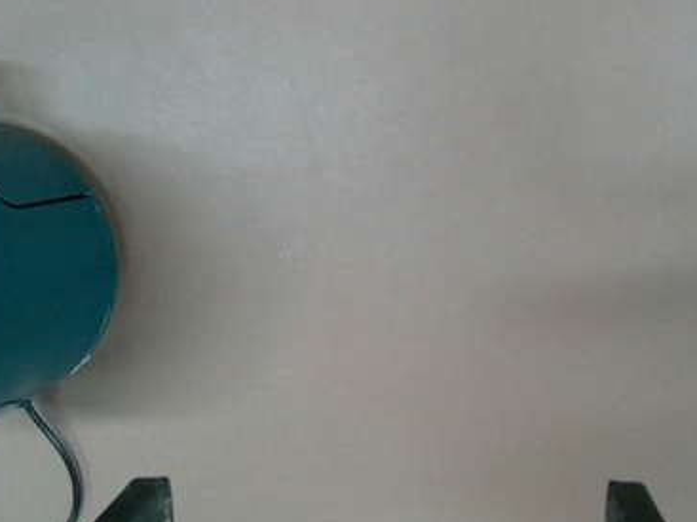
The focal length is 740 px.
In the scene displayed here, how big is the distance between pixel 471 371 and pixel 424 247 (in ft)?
0.364

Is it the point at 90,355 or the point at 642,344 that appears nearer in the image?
the point at 642,344

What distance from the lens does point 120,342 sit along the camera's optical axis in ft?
2.124

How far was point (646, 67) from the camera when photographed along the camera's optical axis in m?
0.549

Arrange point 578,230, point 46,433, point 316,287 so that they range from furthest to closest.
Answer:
point 46,433 → point 316,287 → point 578,230

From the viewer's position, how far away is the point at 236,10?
1.931 feet

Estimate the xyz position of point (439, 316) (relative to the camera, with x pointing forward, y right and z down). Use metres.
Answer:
(0.604, 0.076, 0.045)

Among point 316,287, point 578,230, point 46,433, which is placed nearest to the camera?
point 578,230

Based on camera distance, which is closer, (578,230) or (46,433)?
(578,230)

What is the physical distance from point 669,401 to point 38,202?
510 millimetres

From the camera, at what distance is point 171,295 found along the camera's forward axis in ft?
2.080

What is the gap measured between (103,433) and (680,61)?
1.872 ft

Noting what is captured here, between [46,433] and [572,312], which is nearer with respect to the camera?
[572,312]

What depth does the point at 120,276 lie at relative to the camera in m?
0.637

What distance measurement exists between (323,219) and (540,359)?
0.213 metres

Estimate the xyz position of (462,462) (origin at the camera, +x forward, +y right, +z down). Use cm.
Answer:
(62.1, 9.8, 17.1)

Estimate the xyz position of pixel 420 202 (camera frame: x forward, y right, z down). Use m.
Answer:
(0.592, 0.059, -0.047)

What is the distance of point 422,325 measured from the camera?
1.993ft

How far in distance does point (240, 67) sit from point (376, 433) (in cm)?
32.1

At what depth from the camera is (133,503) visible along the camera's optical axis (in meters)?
0.141

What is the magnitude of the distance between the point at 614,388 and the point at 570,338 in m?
0.056

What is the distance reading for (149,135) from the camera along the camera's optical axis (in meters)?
0.615

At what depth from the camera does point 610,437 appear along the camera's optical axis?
1.965 ft
